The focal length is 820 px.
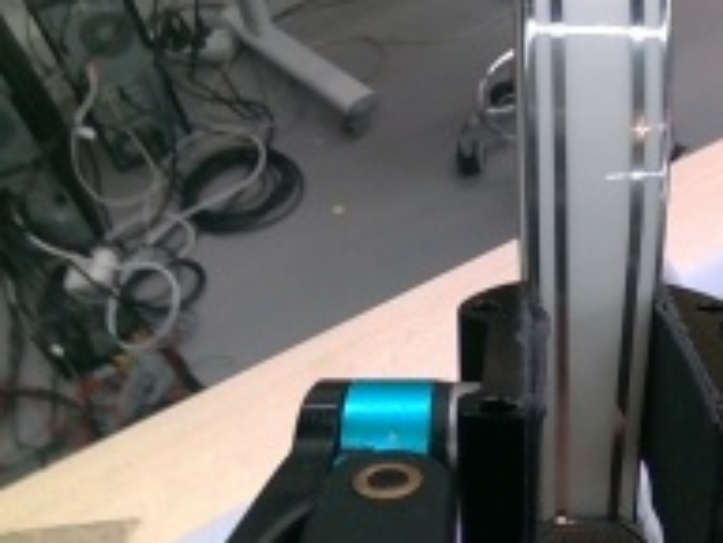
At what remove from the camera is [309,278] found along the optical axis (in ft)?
4.46

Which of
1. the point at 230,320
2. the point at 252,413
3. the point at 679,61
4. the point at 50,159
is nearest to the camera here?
the point at 252,413

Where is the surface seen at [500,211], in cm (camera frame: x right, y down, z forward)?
(23.8, -10.2, 137.7)

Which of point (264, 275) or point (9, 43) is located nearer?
point (264, 275)

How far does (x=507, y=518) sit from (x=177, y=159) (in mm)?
1574

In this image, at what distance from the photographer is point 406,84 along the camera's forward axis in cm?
168.5

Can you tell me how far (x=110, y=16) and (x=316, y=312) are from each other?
0.62m

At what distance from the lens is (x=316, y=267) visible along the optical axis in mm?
1372

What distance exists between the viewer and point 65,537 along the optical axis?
38.0 cm

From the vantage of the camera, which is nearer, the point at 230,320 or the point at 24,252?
the point at 230,320

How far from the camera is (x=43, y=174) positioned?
1.42 meters

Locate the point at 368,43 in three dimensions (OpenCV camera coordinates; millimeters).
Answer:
(25, -493, 1814)

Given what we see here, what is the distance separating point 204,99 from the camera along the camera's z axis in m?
1.75

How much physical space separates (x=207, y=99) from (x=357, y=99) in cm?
35.5

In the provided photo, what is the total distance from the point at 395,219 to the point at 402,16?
0.66 metres

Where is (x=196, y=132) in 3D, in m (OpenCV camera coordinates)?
(-0.303, -0.262, 1.655)

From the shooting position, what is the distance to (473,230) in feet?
4.45

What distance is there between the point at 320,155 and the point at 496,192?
0.36m

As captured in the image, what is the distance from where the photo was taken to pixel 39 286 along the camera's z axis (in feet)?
4.66

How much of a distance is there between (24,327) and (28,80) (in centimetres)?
42.3

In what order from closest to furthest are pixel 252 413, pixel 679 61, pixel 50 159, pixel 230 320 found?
pixel 252 413, pixel 230 320, pixel 50 159, pixel 679 61

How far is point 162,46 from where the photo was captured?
188.2 cm

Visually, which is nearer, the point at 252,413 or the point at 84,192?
the point at 252,413
